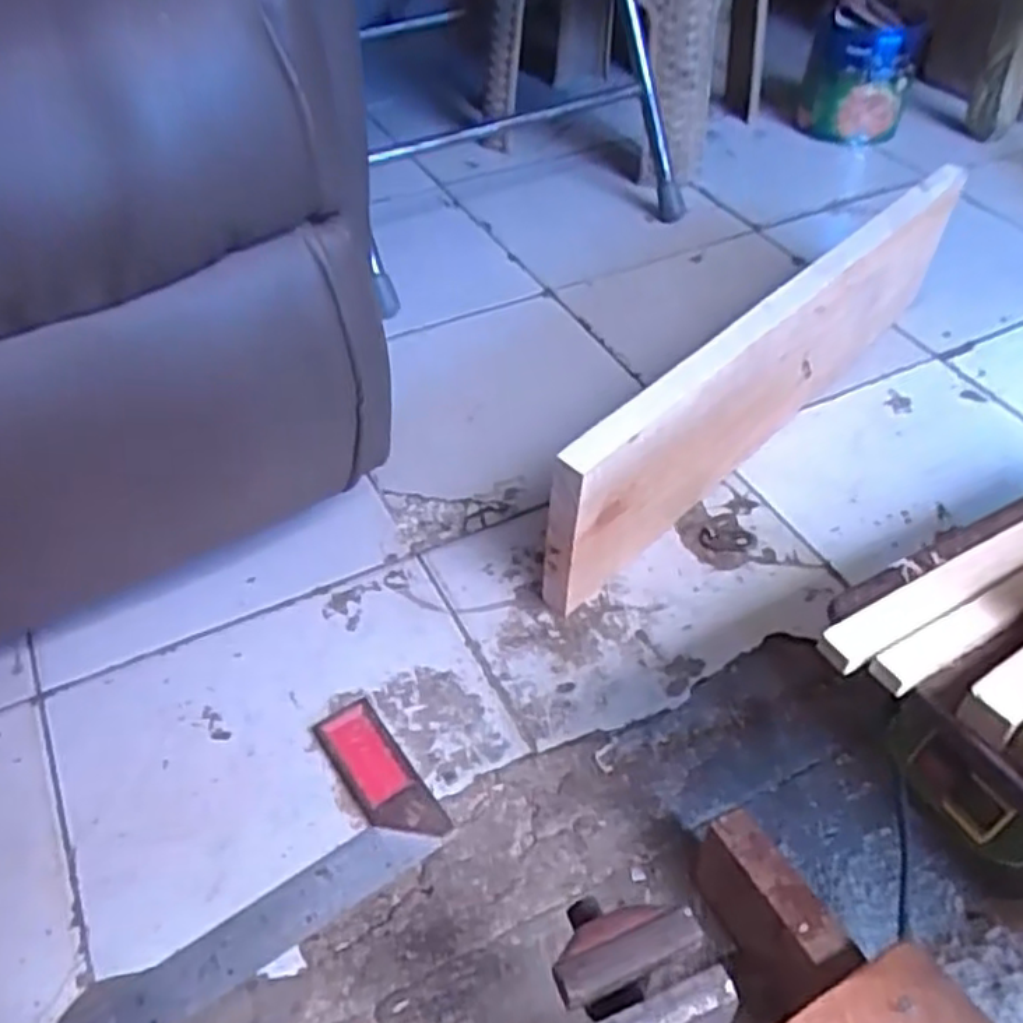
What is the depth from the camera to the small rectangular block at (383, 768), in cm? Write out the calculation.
Opposite edges: (346, 705), (437, 837)
True size across the view ≈ 10.8 cm
Size in pixels = √((437 − 346)² + (837 − 705)²) = 160 px
Focal length ≈ 880 px
Depth = focal length × true size / size in pixels = 880 × 10.8 / 160 = 59.4 cm
